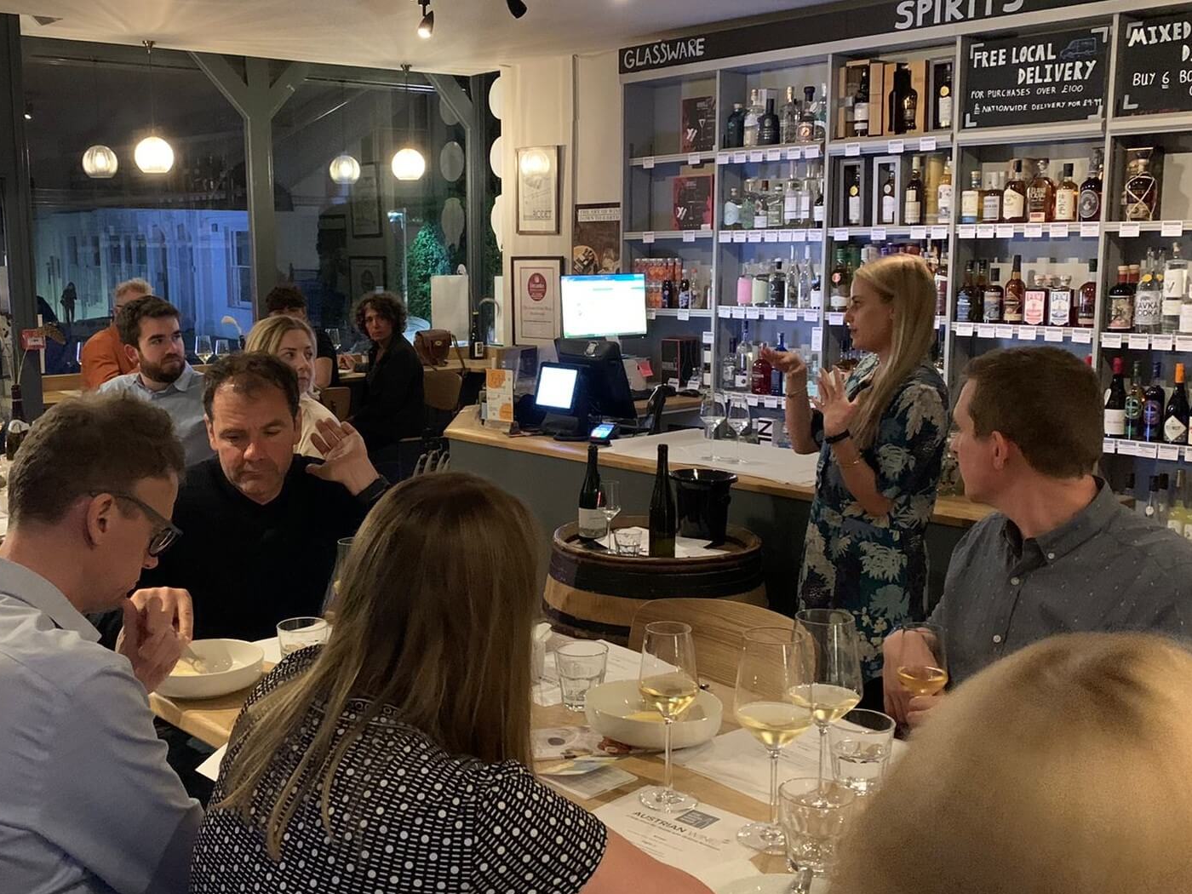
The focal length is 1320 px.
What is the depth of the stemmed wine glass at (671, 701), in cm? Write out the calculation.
Edges: (668, 621), (668, 813)
Physical size ~ 28.8 cm
Size in the image = 813 - 621 = 192 px
Depth = focal length * physical size / size in the image = 1320 * 28.8 / 192 = 198.0 cm
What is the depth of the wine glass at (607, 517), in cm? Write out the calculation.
Edges: (613, 483), (599, 545)
Physical size ~ 20.3 cm
Size in the image = sqrt((613 - 599)**2 + (545 - 483)**2) = 64 px
Depth = focal length * physical size / size in the image = 1320 * 20.3 / 64 = 418.7 cm
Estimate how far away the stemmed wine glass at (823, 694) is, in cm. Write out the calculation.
Edges: (828, 610), (828, 780)
Physical size ~ 24.1 cm
Size in the image = 780 - 610 = 170 px
Depth = focal length * physical size / size in the image = 1320 * 24.1 / 170 = 187.1 cm
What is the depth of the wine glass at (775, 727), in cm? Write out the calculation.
Edges: (775, 627), (768, 852)
Physical size ~ 31.9 cm
Size in the image = sqrt((775 - 768)**2 + (852 - 627)**2) = 225 px
Depth = focal length * physical size / size in the image = 1320 * 31.9 / 225 = 187.1 cm
